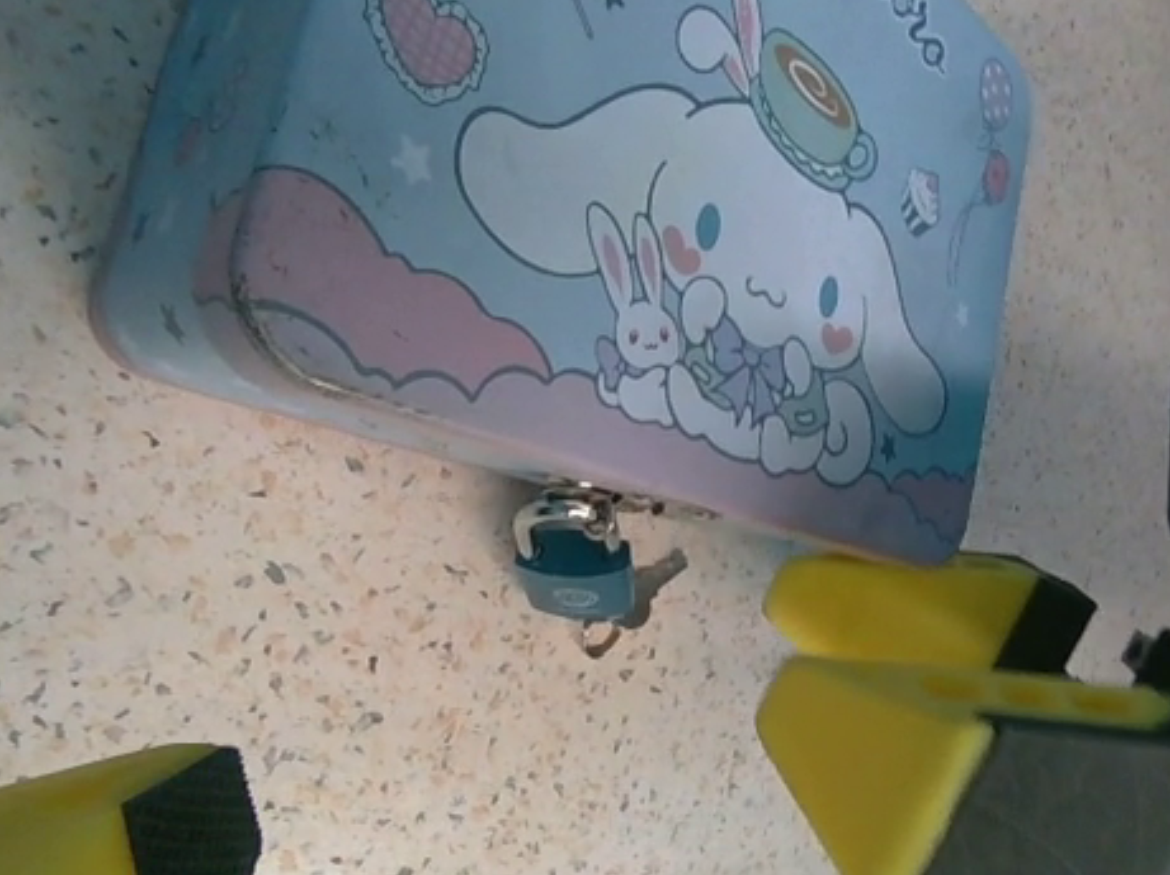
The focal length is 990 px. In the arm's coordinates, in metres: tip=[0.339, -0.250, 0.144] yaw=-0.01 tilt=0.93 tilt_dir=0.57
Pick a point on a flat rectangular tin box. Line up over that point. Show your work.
Flat rectangular tin box: at (590, 161)
Where the gripper would land: (203, 614)
Error right in the image ≈ 0.029 m
Error up in the image ≈ 0.075 m
Image right, in the arm's axes = (cos(yaw), sin(yaw)) = (cos(-0.01), sin(-0.01)) = (1.000, -0.010)
Image up, in the arm's axes = (-sin(yaw), cos(yaw)) = (0.010, 1.000)
Move = error right × image right + error up × image up = 0.029 × (1.000, -0.010) + 0.075 × (0.010, 1.000) = (0.030, 0.075) m
Goal = tip + move = (0.339, -0.250) + (0.030, 0.075) = (0.369, -0.175) m
Distance to move = √(0.030² + 0.075²) = 0.081 m
Lined up to begin with (within 0.02 m)? 0.081 ≥ 0.02, so no
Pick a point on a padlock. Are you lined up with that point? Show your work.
Padlock: at (572, 559)
Where the gripper would land: (203, 614)
Error right in the image ≈ 0.068 m
Error up in the image ≈ 0.006 m
Image right, in the arm's axes = (cos(yaw), sin(yaw)) = (cos(-0.01), sin(-0.01)) = (1.000, -0.010)
Image up, in the arm's axes = (-sin(yaw), cos(yaw)) = (0.010, 1.000)
Move = error right × image right + error up × image up = 0.068 × (1.000, -0.010) + 0.006 × (0.010, 1.000) = (0.068, 0.005) m
Goal = tip + move = (0.339, -0.250) + (0.068, 0.005) = (0.407, -0.245) m
Distance to move = √(0.068² + 0.005²) = 0.068 m
Lined up (within 0.02 m)? 0.068 ≥ 0.02, so no
